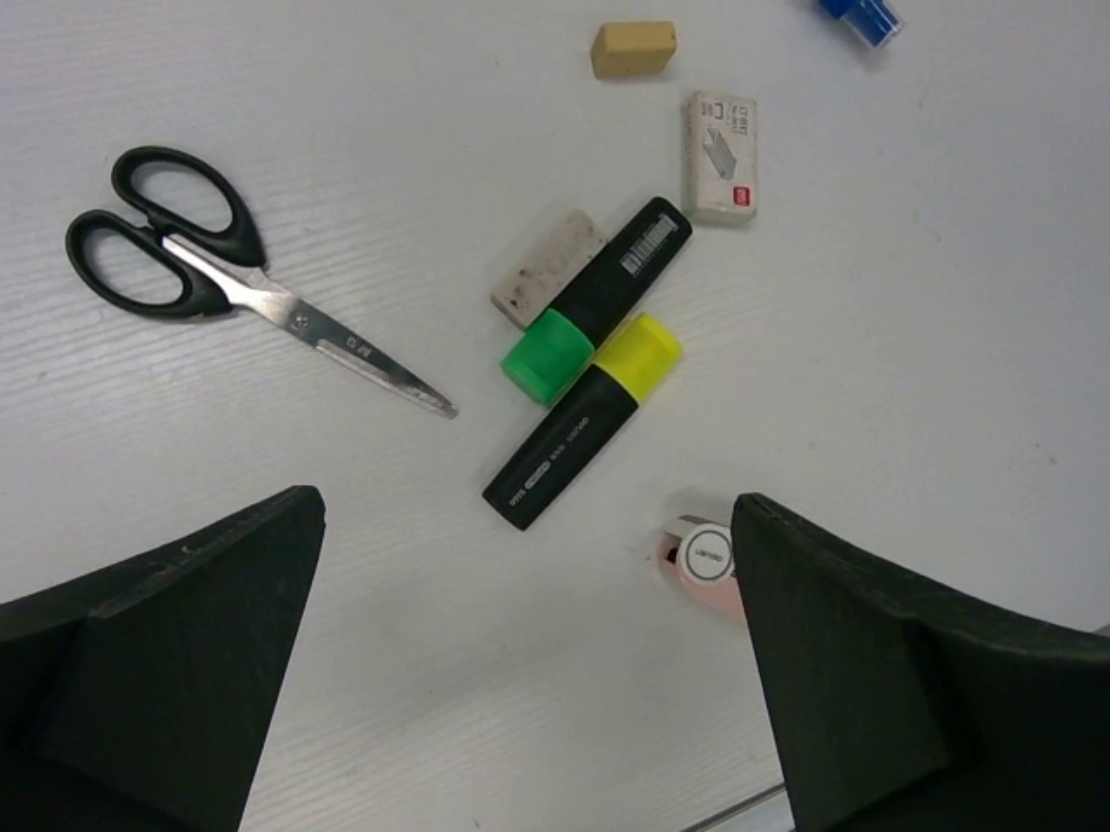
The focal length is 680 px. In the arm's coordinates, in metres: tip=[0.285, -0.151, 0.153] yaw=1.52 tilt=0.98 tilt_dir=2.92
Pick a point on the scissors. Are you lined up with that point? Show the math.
Scissors: at (217, 267)
Where the gripper would land if it went straight down: (456, 491)
Error right in the picture: about -0.094 m
Error up in the picture: about 0.086 m
Picture right, in the arm's axes = (cos(yaw), sin(yaw)) = (cos(1.52), sin(1.52)) = (0.051, 0.999)
Picture up, in the arm's axes = (-sin(yaw), cos(yaw)) = (-0.999, 0.051)
Move = error right * picture right + error up * picture up = -0.094 * (0.051, 0.999) + 0.086 * (-0.999, 0.051) = (-0.091, -0.090) m
Goal = tip + move = (0.285, -0.151) + (-0.091, -0.090) = (0.194, -0.241) m
Distance to move = sqrt((-0.091)^2 + (-0.090)^2) = 0.128 m
Lined up (within 0.02 m)? 0.128 >= 0.02, so no
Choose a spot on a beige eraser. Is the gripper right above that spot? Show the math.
Beige eraser: at (626, 51)
Where the gripper would land if it went straight down: (456, 491)
Error right in the picture: about 0.067 m
Error up in the picture: about 0.185 m
Picture right, in the arm's axes = (cos(yaw), sin(yaw)) = (cos(1.52), sin(1.52)) = (0.051, 0.999)
Picture up, in the arm's axes = (-sin(yaw), cos(yaw)) = (-0.999, 0.051)
Move = error right * picture right + error up * picture up = 0.067 * (0.051, 0.999) + 0.185 * (-0.999, 0.051) = (-0.181, 0.076) m
Goal = tip + move = (0.285, -0.151) + (-0.181, 0.076) = (0.104, -0.075) m
Distance to move = sqrt((-0.181)^2 + 0.076^2) = 0.196 m
Lined up (within 0.02 m)? 0.196 >= 0.02, so no
